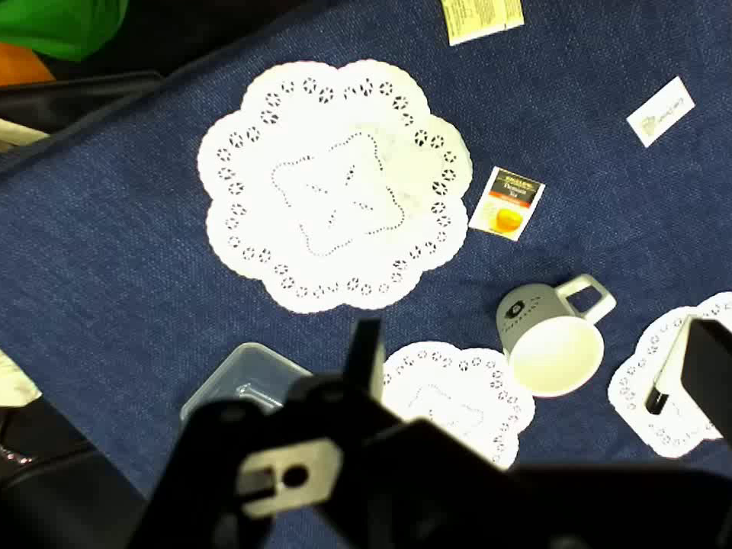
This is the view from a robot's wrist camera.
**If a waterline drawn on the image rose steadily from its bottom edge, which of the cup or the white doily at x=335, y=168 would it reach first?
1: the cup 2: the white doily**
1

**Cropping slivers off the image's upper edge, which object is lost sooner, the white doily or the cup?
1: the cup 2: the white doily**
2

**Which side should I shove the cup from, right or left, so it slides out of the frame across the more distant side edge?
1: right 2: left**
1

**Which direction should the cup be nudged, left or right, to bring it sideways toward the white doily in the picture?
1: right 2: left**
2

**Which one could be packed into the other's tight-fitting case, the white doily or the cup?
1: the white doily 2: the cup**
2

